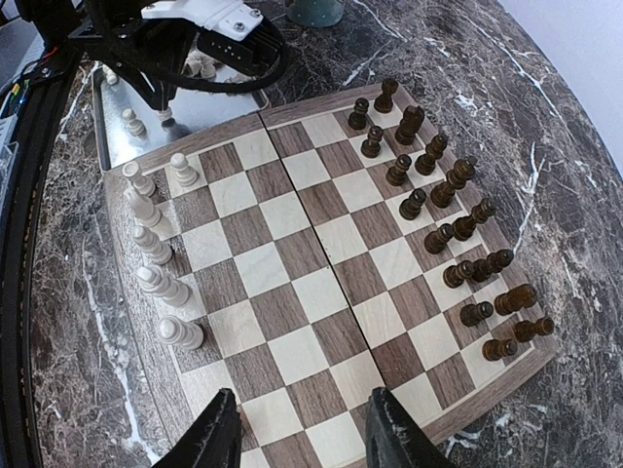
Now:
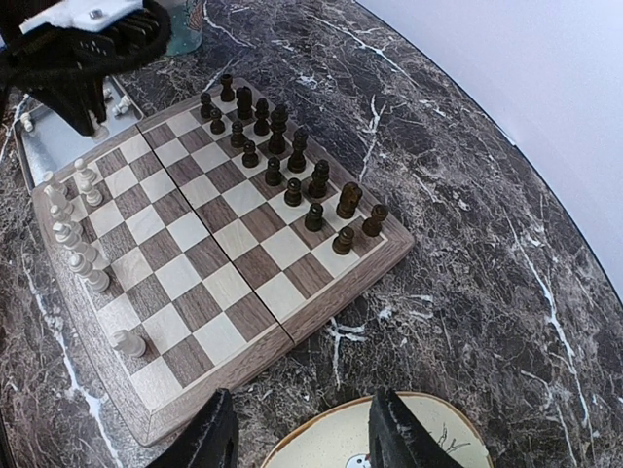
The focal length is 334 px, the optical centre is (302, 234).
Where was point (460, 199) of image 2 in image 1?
[596, 297]
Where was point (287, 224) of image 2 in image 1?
[441, 311]
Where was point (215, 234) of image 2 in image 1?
[355, 307]
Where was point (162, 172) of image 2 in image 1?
[291, 196]
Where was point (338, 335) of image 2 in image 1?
[453, 440]
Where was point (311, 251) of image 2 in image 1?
[460, 350]
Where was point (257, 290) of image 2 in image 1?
[393, 391]
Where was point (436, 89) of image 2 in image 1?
[590, 149]
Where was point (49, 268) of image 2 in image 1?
[116, 282]
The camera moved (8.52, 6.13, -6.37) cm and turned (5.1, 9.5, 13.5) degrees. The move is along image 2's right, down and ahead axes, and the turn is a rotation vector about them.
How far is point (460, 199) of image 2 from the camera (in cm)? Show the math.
Match in image 1: (596, 297)
Lens distortion: too large to triangulate
Estimated depth ≈ 35.4 cm
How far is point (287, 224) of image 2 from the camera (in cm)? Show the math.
Match in image 1: (441, 311)
Lens distortion: too large to triangulate
Estimated depth ≈ 28.6 cm
